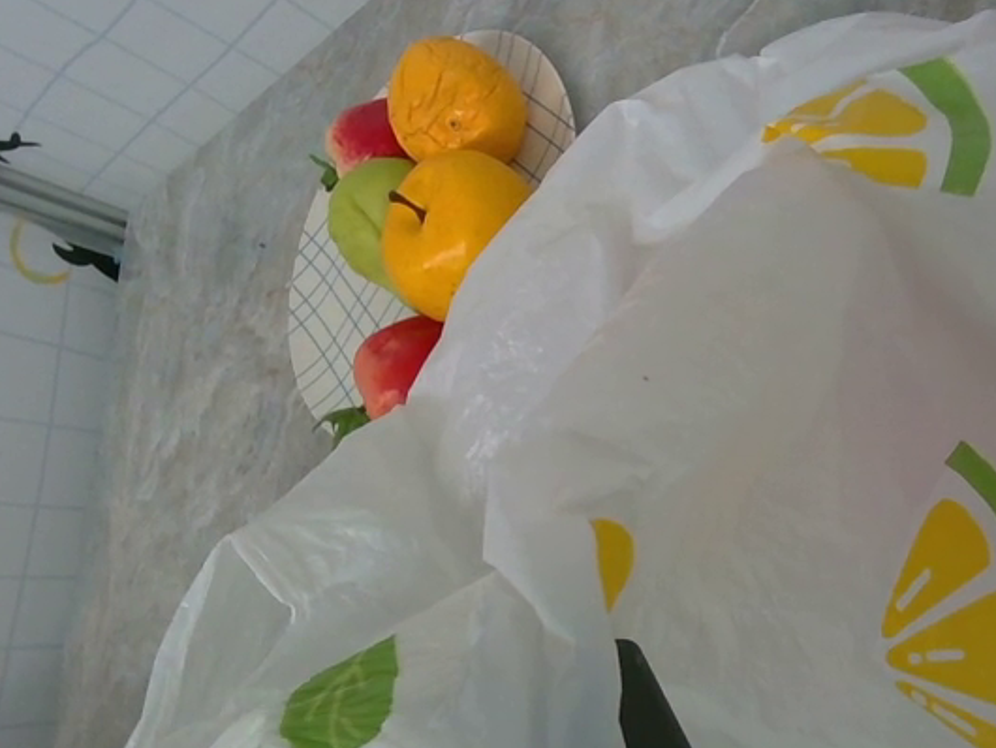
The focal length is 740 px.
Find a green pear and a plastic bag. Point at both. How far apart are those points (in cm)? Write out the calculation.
Green pear: at (361, 190), depth ≈ 37.3 cm
Plastic bag: at (803, 384), depth ≈ 19.5 cm
Offset across the image ≈ 20.2 cm
Depth offset = 37.3 - 19.5 = 17.8 cm
Distance = sqrt(offset across the image^2 + depth offset^2) = sqrt(20.2^2 + 17.8^2) = 26.9 cm
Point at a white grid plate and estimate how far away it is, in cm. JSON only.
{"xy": [337, 307], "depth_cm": 48.2}
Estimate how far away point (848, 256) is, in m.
0.210
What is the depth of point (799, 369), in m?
0.195
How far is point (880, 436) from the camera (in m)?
0.206
